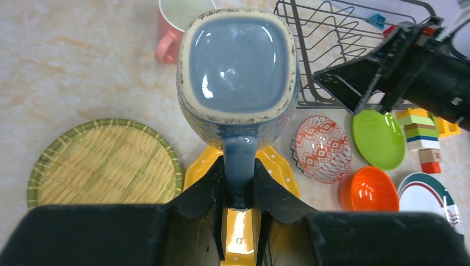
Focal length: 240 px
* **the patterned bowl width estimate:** 4.4 inches
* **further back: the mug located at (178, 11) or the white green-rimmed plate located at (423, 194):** The white green-rimmed plate
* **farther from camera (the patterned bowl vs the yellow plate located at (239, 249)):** The patterned bowl
